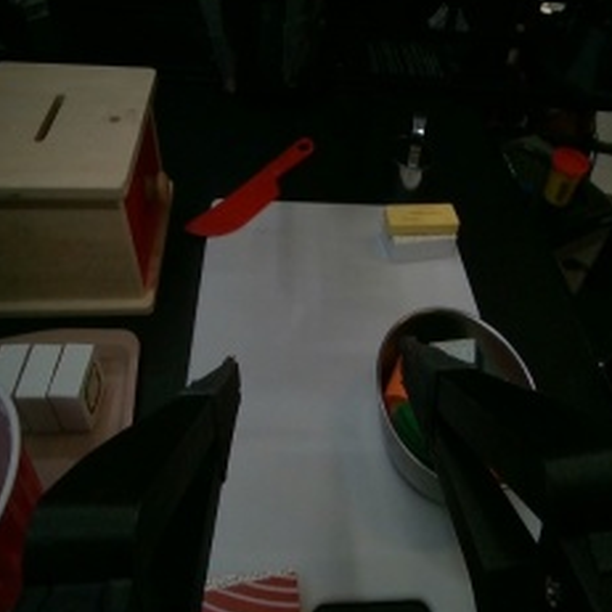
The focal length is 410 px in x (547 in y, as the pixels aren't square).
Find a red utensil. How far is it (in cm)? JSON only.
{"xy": [250, 194], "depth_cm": 47.1}
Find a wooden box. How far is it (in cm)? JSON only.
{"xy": [67, 162], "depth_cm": 31.3}
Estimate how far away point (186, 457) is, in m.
0.10
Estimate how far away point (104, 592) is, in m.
0.07
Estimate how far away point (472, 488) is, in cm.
11.2
